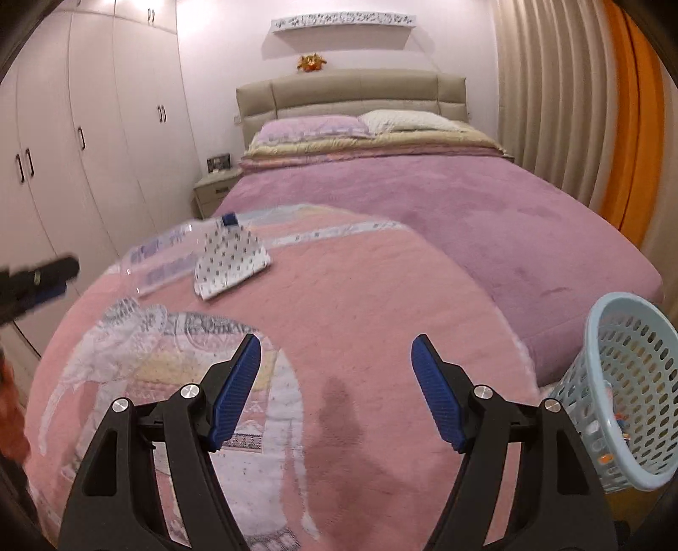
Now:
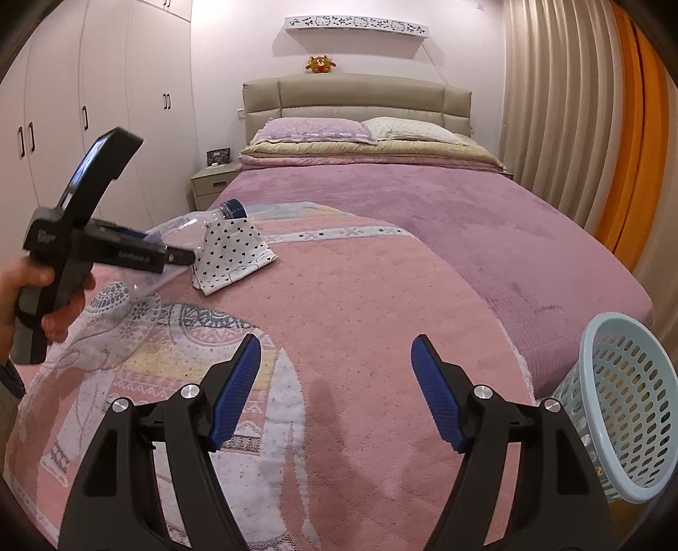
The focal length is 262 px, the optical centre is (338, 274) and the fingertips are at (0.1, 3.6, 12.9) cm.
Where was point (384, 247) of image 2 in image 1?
[379, 242]
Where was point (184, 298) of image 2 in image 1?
[188, 307]
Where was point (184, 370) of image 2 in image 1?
[191, 375]
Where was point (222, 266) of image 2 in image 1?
[222, 273]
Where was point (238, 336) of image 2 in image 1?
[239, 340]
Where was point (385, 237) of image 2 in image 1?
[379, 233]
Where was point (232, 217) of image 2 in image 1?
[227, 225]
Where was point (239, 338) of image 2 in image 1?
[240, 340]
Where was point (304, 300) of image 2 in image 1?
[300, 301]
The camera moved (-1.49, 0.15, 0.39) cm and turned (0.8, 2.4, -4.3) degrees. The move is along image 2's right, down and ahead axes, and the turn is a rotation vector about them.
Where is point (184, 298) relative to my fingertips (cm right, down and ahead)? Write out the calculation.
Match in image 1: (188, 307)
Lens distortion: too large to triangulate
Depth by eye ≈ 22.5 cm
Right of the camera ≈ -15.1 cm
Down from the camera ≈ 2.3 cm
Offset = (right, down, depth) - fingertips = (-15.1, 2.3, 22.5) - (0.1, 3.6, 12.9) = (-15.2, -1.3, 9.6) cm
Between the fingers? no
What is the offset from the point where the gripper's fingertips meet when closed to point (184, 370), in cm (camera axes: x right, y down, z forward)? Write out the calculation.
Match in image 1: (191, 375)
Lens distortion: too large to triangulate
Depth by eye ≈ 16.6 cm
Right of the camera ≈ -11.8 cm
Down from the camera ≈ 7.3 cm
Offset = (right, down, depth) - fingertips = (-11.8, 7.3, 16.6) - (0.1, 3.6, 12.9) = (-11.9, 3.7, 3.7) cm
Between the fingers? no
